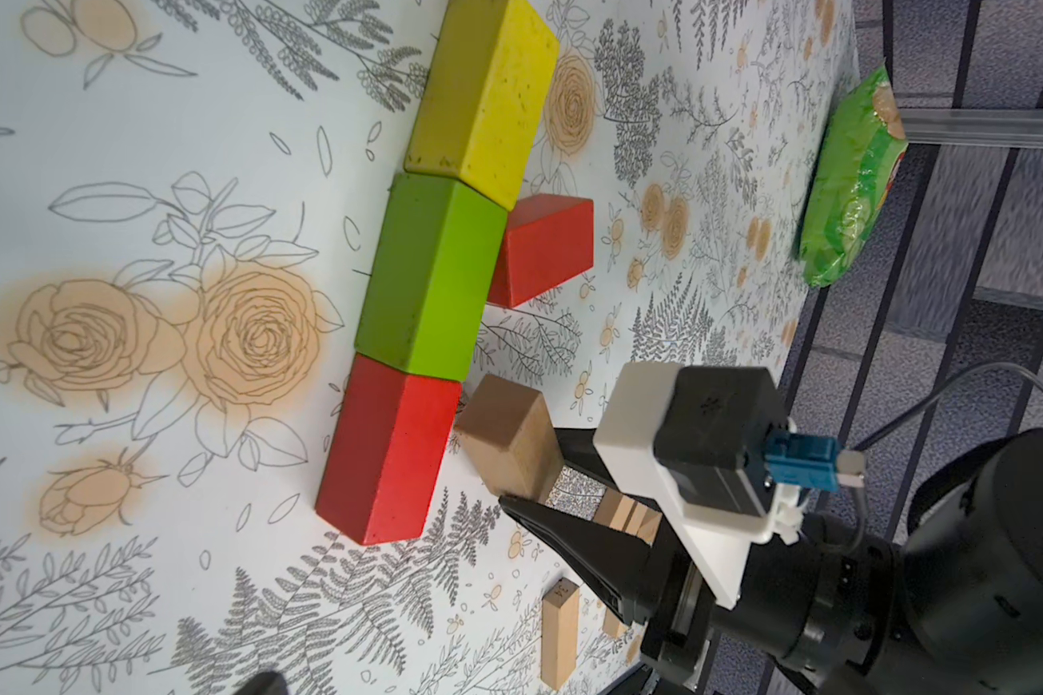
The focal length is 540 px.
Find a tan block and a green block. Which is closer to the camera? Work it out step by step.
Tan block: at (560, 603), depth ≈ 35.6 cm
Green block: at (443, 224), depth ≈ 17.4 cm
Depths: 17.4 < 35.6
Closer: green block
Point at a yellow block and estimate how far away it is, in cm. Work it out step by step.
Pixel: (496, 54)
Edges: (429, 75), (542, 107)
Apparent size = √((542 - 429)² + (107 - 75)²) = 117 px
Real size ≈ 4.0 cm
Depth = focal length × real size / apparent size = 540 × 4.0 / 117 = 18.5 cm
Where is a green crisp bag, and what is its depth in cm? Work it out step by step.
Pixel: (864, 140)
Edges: (817, 163), (887, 192)
Apparent size = √((887 - 817)² + (192 - 163)²) = 76 px
Real size ≈ 8.0 cm
Depth = focal length × real size / apparent size = 540 × 8.0 / 76 = 56.8 cm
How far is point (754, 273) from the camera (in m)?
0.547
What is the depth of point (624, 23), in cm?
27.0
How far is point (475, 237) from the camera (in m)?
0.186
